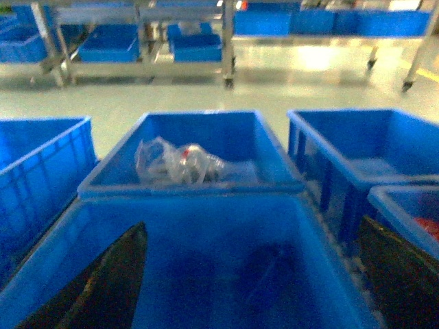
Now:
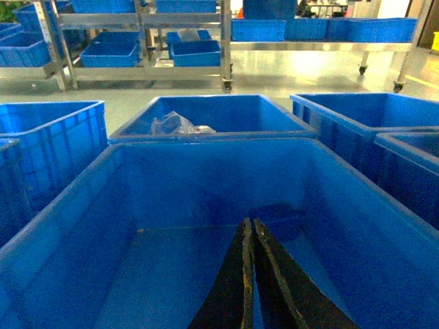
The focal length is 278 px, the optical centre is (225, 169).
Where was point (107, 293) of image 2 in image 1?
out of view
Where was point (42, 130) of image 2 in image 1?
[13, 169]
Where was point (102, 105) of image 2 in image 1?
[88, 122]
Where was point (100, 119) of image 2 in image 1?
[86, 139]
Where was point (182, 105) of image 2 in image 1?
[172, 121]
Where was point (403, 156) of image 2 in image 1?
[397, 226]
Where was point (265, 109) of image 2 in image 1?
[257, 134]
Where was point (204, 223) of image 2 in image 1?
[182, 276]
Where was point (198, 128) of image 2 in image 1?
[187, 150]
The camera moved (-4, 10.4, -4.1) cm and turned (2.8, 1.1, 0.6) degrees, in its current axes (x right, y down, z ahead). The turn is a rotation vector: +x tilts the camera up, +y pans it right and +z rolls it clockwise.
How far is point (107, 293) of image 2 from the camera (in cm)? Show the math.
Match in image 1: out of view, so can't triangulate
Depth by eye ≈ 35.4 cm
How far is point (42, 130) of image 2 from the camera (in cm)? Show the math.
Match in image 1: (13, 169)
Lens distortion: small
With the camera's turn undone = (13, 169) rotated by (-2.8, -1.1, -0.6) degrees = (4, 185)
Disparity in y = 185 - 130 = 55 px
Pixels from centre = 185 - 169 = 16 px
Depth = (focal length × move down - pixels from centre × move ahead) / disparity = (278 × 10.4 - 16 × (-4.1)) / 55 = (2891.2 - (-65.6)) / 55 = 2956.8 / 55 = 53.8 cm
